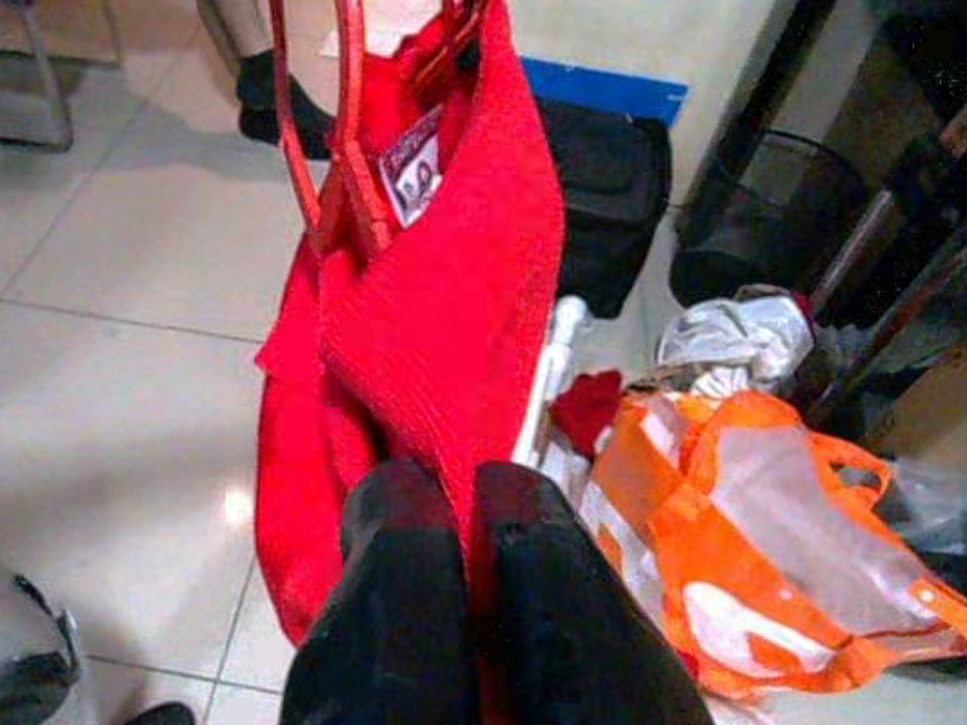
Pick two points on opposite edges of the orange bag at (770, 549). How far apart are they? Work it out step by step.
True size ≈ 33.9 cm
Edge pixels: (673, 394), (855, 685)
Size in the image = √((855 − 673)² + (685 − 394)²) = 343 px
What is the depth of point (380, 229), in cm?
13.2
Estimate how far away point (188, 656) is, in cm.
91.6
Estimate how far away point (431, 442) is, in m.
0.093
